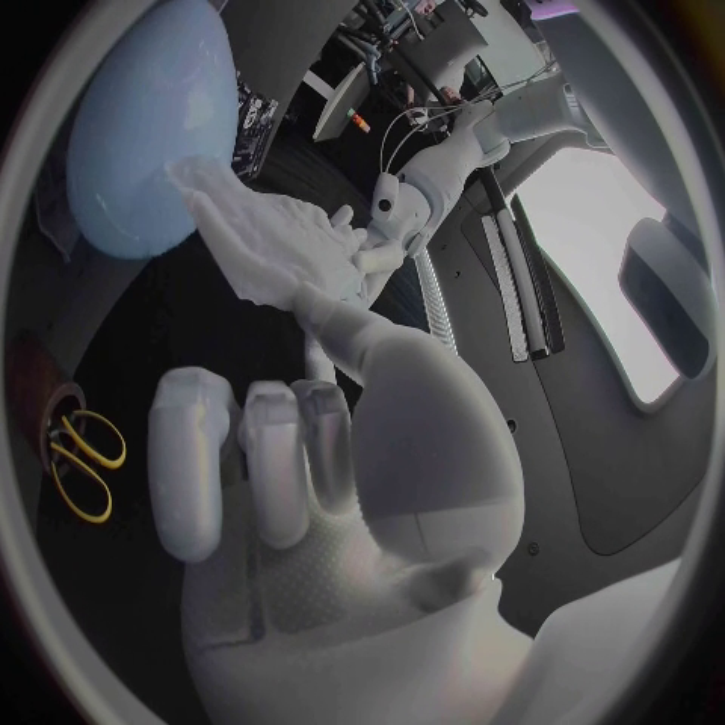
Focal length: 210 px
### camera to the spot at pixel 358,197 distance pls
202 cm.

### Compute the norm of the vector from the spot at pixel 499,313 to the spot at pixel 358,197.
174 cm.

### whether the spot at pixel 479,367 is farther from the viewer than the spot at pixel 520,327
Yep.

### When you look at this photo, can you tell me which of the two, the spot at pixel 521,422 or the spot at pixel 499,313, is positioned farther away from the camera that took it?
The spot at pixel 499,313.

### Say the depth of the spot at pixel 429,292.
209 cm.

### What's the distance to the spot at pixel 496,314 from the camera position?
140 cm.

